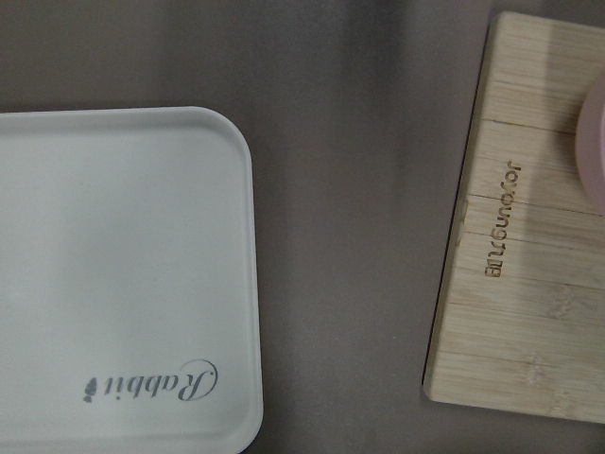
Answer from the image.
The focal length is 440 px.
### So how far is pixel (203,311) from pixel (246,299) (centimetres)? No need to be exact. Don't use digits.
three centimetres

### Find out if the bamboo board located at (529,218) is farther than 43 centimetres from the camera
no

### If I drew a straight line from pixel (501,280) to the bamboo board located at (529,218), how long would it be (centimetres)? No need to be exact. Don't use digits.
four centimetres

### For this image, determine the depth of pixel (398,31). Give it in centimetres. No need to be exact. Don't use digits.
twenty-six centimetres

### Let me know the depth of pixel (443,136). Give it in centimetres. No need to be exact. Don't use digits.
twenty-seven centimetres

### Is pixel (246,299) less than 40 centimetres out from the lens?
yes

